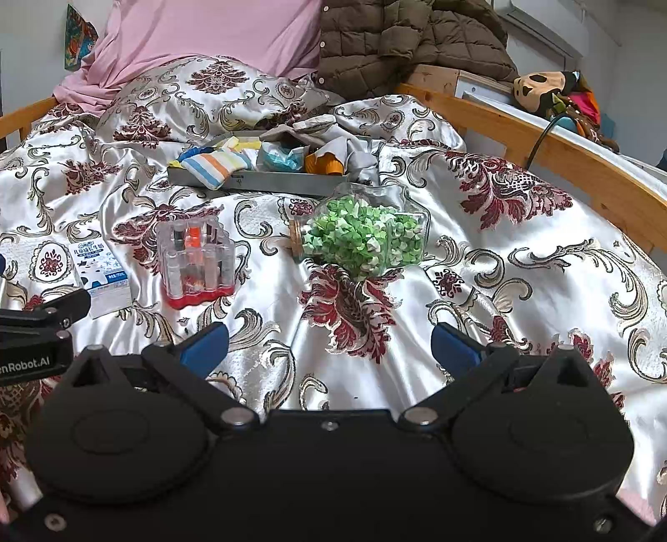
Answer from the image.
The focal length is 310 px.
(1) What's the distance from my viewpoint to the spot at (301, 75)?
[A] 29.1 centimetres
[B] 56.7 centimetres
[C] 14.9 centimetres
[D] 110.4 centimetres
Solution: [D]
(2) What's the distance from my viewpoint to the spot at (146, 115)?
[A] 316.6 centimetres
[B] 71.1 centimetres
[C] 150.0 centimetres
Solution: [B]
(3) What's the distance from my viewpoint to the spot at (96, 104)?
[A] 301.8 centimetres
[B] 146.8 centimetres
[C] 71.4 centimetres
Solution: [C]
